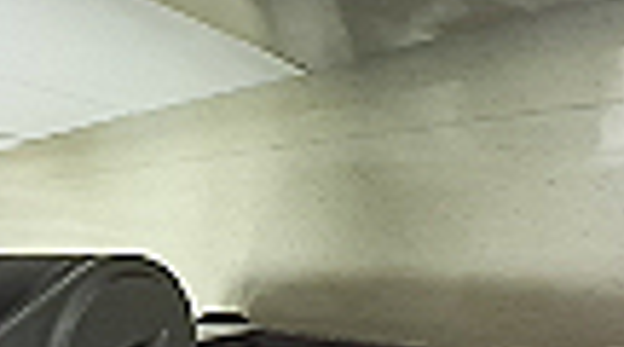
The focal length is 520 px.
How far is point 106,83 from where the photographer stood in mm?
941

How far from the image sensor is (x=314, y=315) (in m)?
0.903

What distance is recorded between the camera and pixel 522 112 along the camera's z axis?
776 millimetres

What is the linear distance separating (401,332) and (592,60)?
0.466 meters

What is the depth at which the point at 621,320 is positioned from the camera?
0.677 metres

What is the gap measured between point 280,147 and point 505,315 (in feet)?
1.529

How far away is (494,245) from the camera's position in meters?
0.774

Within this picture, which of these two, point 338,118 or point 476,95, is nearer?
point 476,95

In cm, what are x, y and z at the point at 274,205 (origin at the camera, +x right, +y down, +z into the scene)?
(-7.2, 5.9, 98.6)

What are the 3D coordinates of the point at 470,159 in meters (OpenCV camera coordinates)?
(0.232, -0.023, 0.805)

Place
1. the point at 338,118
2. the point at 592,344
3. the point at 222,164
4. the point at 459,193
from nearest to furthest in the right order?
the point at 592,344 < the point at 459,193 < the point at 338,118 < the point at 222,164

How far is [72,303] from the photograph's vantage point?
26.1 cm

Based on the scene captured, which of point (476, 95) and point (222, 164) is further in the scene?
point (222, 164)

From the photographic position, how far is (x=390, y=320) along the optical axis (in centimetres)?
83.4

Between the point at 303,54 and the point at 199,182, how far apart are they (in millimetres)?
482

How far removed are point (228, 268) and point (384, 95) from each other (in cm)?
45.3

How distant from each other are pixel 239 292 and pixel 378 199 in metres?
0.336

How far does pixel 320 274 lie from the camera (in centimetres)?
90.9

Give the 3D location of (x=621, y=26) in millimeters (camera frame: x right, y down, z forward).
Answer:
(403, -196, 725)

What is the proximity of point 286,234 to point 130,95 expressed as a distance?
1.373ft

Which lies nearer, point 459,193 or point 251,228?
point 459,193

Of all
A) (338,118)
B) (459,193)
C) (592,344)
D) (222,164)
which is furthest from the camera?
(222,164)

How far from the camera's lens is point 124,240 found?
124.8 cm
